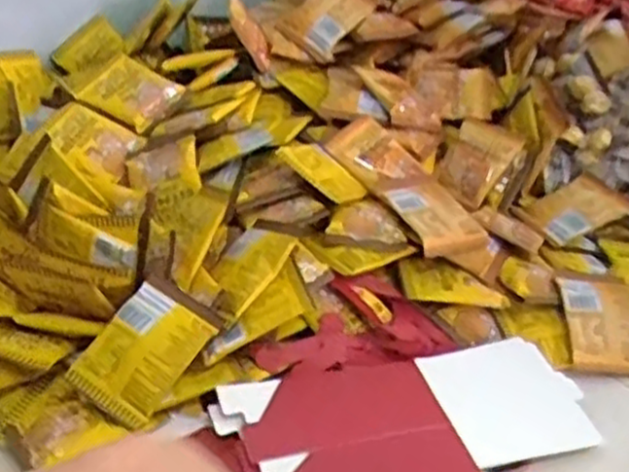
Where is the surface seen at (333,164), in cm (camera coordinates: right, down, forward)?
(1.7, -6.2, 67.3)

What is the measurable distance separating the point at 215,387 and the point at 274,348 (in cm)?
6.5

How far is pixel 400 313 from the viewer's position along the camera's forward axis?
2.068 feet

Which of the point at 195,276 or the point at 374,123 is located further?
the point at 374,123

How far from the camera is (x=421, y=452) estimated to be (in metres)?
0.502

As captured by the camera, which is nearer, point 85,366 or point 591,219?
point 85,366

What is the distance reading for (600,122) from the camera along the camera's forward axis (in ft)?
2.932

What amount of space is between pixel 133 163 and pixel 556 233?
395 mm

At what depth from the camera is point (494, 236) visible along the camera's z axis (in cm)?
67.6

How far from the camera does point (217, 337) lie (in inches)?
21.40

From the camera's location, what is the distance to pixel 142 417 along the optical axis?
0.515 metres

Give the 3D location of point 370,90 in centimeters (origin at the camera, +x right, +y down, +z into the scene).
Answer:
(5.6, -14.5, 76.6)

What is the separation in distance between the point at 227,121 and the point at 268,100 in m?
0.072

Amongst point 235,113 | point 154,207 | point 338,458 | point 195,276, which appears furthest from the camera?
point 235,113

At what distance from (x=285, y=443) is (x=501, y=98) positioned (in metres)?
0.468

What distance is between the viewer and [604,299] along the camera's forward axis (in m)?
0.634

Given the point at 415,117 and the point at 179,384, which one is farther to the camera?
the point at 415,117

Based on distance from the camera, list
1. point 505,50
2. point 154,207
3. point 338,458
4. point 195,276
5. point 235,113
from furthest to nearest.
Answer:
point 505,50 → point 235,113 → point 154,207 → point 195,276 → point 338,458

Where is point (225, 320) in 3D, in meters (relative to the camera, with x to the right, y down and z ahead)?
(-0.063, 0.060, 0.550)

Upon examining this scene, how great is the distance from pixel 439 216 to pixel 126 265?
261mm

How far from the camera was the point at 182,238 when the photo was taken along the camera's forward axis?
599 mm

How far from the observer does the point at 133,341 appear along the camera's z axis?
535 millimetres

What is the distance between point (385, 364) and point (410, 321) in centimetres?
7.1
